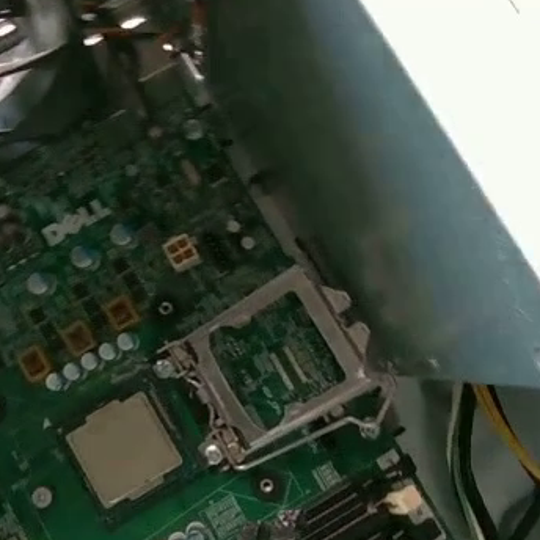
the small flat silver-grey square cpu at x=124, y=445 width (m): 0.03
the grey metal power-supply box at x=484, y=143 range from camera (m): 0.10
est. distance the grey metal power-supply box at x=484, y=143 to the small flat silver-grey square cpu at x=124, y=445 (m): 0.17
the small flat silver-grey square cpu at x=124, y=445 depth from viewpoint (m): 0.22
